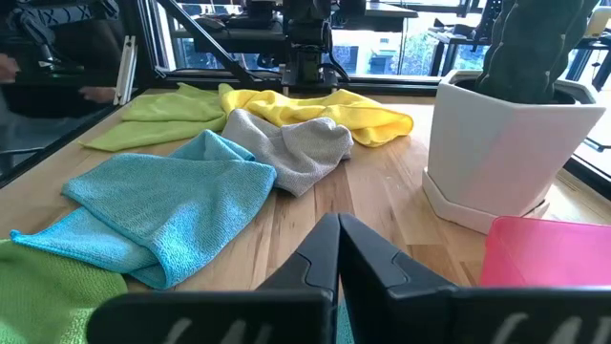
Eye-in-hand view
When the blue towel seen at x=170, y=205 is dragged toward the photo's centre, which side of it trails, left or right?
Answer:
left
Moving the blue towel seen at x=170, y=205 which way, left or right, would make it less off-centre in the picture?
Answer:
right
